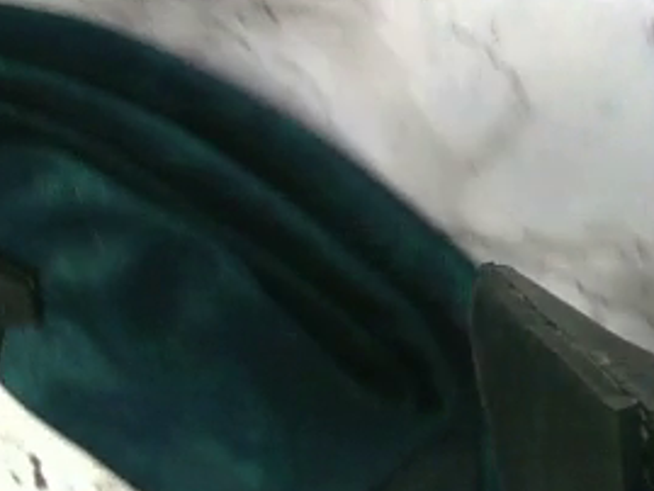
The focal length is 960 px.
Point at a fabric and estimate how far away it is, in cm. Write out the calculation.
Pixel: (249, 341)
Edges: (76, 441), (307, 129)
Apparent size = √((307 − 76)² + (441 − 129)²) = 388 px
Actual size ≈ 8.4 cm
Distance = focal length × actual size / apparent size = 960 × 8.4 / 388 = 20.8 cm
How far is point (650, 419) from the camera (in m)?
0.084
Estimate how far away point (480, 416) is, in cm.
19.4
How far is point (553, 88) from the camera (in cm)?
18.4
